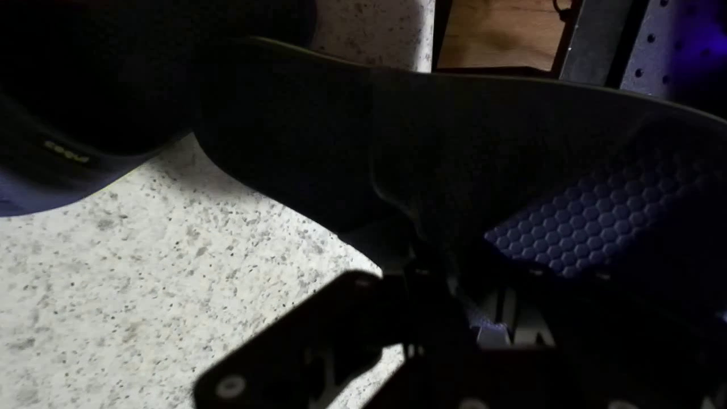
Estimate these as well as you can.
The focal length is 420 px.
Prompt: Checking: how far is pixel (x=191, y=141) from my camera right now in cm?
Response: 29.3

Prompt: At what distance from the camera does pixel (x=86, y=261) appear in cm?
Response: 30.9

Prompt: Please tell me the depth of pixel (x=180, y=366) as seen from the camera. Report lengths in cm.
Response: 34.5

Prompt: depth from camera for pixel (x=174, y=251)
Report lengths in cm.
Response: 31.6

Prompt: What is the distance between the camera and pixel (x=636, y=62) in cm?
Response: 31.9

